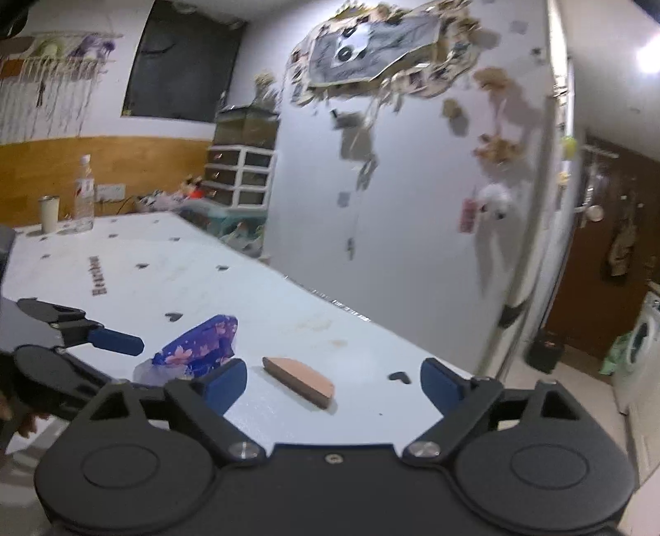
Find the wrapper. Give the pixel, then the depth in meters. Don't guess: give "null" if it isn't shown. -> (x=197, y=345), 0.248 metres
